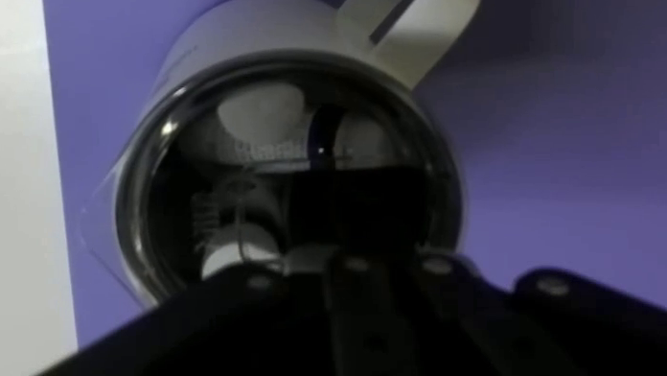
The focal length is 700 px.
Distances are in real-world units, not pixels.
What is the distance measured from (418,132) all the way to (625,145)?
147mm

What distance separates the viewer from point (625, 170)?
28.8 centimetres

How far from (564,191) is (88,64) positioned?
18.8 cm

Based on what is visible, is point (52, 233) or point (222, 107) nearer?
point (222, 107)

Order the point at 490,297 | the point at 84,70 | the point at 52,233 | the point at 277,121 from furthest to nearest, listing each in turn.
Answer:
the point at 52,233 > the point at 84,70 > the point at 277,121 > the point at 490,297

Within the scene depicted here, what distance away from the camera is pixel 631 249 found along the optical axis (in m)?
0.303

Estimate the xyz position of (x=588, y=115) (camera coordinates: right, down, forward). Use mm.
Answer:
(93, -27, 277)

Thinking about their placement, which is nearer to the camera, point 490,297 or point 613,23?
point 490,297

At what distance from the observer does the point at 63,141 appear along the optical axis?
0.838 feet

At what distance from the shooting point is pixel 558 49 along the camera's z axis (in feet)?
0.868

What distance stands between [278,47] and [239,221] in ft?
0.158

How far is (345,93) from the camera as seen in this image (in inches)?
6.57

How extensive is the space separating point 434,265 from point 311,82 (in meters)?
0.054

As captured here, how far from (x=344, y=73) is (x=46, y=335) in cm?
20.1

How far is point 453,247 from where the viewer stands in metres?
0.176

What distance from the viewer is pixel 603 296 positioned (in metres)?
0.126

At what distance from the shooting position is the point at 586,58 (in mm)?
268

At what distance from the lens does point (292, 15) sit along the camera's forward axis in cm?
19.9

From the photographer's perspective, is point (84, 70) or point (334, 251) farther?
point (84, 70)

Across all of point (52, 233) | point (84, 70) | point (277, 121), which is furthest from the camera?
point (52, 233)

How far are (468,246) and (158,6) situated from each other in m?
0.154

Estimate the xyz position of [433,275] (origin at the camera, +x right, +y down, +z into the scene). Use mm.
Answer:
(17, 15, 129)

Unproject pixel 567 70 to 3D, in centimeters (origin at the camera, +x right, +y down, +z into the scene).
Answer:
(8.4, -4.3, 26.9)
